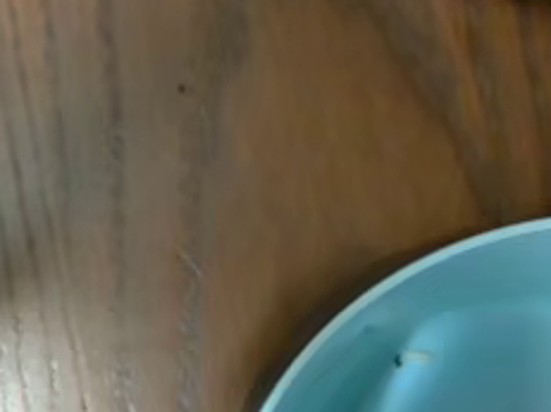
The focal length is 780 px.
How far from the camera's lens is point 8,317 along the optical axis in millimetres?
171

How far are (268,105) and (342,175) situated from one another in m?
0.022

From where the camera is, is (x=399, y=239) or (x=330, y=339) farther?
(x=399, y=239)

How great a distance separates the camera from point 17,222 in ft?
0.571

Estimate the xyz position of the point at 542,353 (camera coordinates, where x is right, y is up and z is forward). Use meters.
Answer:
(0.053, -0.031, 0.167)

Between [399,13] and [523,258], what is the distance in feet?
0.198

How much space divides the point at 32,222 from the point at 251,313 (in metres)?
0.055

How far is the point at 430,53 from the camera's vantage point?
0.584 ft

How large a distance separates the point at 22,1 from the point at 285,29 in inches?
2.44

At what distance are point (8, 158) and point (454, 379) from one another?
0.362 ft

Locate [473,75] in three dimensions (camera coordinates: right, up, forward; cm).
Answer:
(4.0, 2.7, 17.7)

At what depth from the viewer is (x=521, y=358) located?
0.549 ft

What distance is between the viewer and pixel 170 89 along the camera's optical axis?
178mm

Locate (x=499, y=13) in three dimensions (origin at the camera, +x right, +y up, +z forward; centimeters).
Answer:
(4.6, 4.0, 17.9)

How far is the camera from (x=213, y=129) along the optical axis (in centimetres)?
17.7

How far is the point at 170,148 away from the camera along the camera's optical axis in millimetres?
176

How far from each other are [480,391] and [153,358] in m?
0.069

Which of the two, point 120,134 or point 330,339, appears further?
point 120,134

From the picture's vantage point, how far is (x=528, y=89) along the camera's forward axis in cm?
17.7

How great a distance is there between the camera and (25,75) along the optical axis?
0.586 feet
